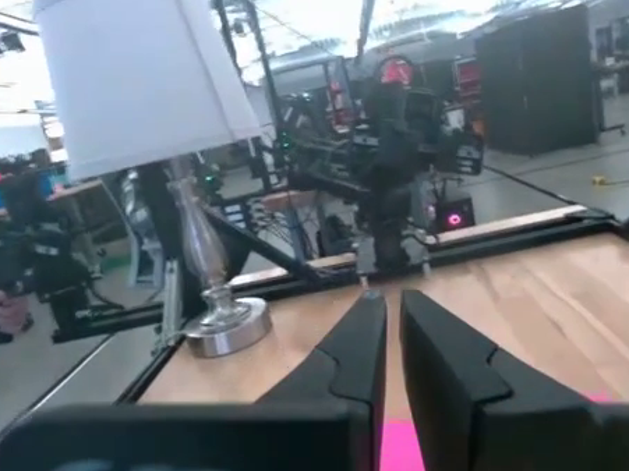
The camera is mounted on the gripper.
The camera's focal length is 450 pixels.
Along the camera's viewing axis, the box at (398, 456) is 14 in out.
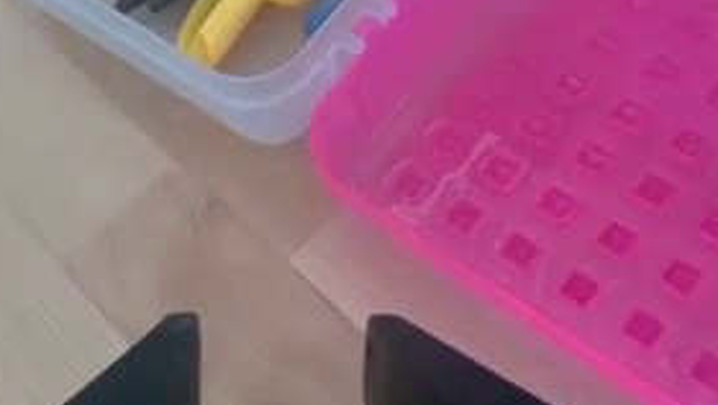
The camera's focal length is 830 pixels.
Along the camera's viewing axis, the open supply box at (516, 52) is 10 in out.
